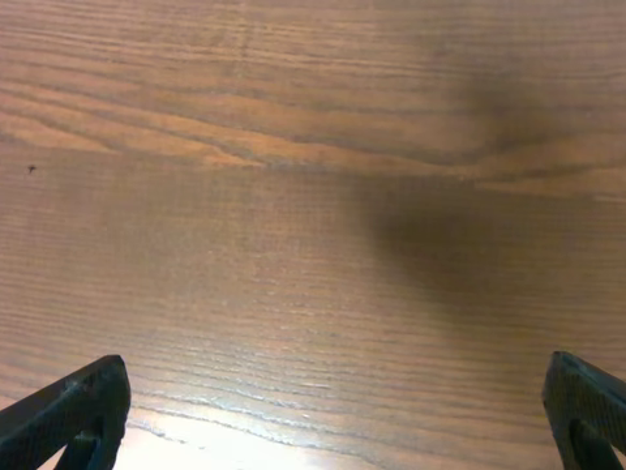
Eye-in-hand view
[INFO] the surface at (423, 350) depth (from camera): 24.9cm
[INFO] sensor-to-surface at (526, 355) distance: 24.3cm
[INFO] estimated depth of the surface at (51, 252): 28.1cm
[INFO] camera-to-surface at (552, 48) distance: 29.0cm
